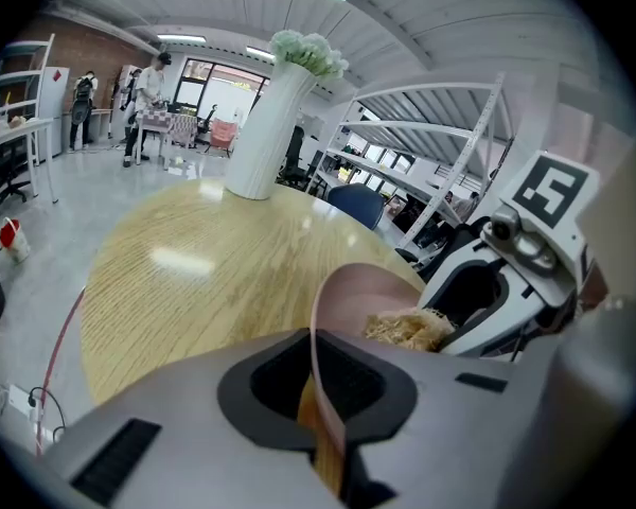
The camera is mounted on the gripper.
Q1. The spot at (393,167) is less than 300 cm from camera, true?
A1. no

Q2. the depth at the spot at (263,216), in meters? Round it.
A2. 0.24 m

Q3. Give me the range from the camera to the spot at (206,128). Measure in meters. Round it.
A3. 3.27 m

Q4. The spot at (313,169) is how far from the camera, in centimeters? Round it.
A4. 258 cm

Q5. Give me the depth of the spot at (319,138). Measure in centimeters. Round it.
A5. 452 cm

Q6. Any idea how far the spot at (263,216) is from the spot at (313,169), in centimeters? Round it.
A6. 274 cm

